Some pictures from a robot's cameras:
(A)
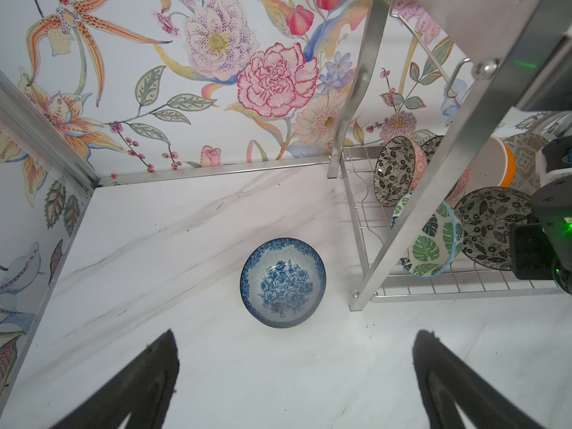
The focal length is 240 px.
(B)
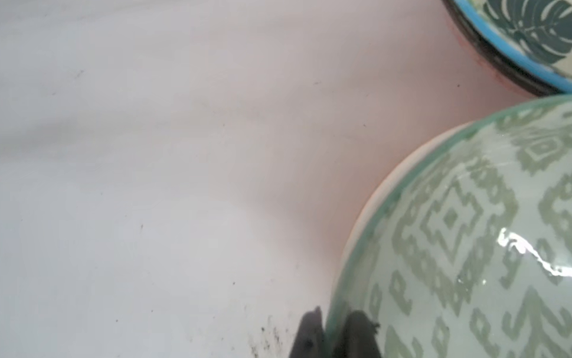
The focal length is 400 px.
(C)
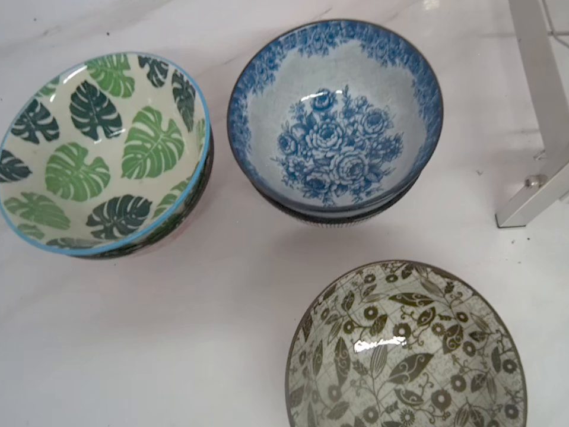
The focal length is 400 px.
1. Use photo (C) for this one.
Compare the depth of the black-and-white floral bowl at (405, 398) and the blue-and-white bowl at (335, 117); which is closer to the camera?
The black-and-white floral bowl
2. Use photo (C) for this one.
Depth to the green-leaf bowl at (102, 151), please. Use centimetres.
27.8 centimeters
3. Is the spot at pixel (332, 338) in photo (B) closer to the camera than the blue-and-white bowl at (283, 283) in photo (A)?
Yes
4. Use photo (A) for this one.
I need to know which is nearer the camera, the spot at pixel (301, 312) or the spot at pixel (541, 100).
The spot at pixel (541, 100)
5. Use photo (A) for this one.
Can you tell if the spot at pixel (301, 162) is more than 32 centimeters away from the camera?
Yes
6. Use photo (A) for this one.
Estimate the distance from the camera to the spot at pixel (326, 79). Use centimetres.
46.0 centimeters
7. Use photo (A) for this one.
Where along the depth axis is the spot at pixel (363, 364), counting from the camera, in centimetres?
33.9 centimeters
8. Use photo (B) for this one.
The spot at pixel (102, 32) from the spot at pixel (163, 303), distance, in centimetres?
11.6 centimeters
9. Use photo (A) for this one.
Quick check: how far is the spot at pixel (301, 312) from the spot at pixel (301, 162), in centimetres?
34.2 centimeters
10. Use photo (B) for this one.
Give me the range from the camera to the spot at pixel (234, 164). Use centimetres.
17.7 centimeters
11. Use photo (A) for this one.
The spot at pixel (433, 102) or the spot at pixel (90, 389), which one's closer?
The spot at pixel (90, 389)
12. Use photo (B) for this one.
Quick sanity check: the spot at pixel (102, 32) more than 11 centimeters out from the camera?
Yes
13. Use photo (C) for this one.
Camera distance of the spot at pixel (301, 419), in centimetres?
18.5 centimeters
